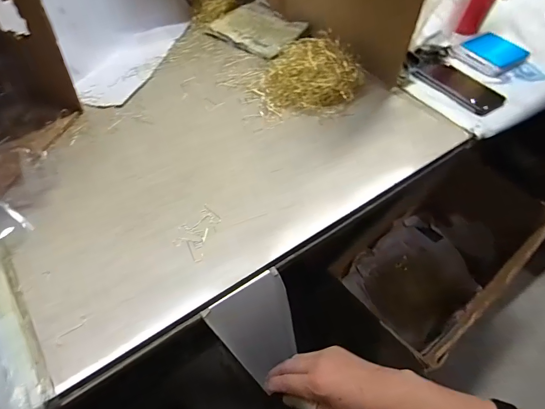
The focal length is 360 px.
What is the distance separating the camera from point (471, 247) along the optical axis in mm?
1243

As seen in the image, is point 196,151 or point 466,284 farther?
point 466,284

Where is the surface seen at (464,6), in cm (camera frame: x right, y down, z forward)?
(39.3, -41.3, 83.0)

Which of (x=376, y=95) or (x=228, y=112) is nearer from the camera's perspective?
(x=228, y=112)

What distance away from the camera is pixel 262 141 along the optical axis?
24.62 inches

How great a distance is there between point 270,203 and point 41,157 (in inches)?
14.77

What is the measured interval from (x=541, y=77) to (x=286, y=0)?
1.870ft

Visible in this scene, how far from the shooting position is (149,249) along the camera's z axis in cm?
48.3

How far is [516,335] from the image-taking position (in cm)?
128.4

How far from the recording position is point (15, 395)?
350mm

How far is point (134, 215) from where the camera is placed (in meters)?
0.52

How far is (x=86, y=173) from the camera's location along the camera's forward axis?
0.55 meters

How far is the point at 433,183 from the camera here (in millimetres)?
1257

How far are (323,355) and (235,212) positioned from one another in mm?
232

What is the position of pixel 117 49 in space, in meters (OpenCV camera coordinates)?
(-0.353, -0.350, 0.783)

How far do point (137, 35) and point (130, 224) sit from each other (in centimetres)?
55.3

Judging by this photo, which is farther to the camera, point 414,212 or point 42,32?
point 414,212

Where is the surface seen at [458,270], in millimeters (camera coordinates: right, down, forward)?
(589, 218, 1238)

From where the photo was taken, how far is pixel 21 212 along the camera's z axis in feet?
1.58

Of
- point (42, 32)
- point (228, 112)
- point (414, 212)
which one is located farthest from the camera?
point (414, 212)

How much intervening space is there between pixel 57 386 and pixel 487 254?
124.2 cm

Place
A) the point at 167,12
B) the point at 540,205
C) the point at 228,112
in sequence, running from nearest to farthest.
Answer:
the point at 228,112 < the point at 167,12 < the point at 540,205

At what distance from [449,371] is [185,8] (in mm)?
1371
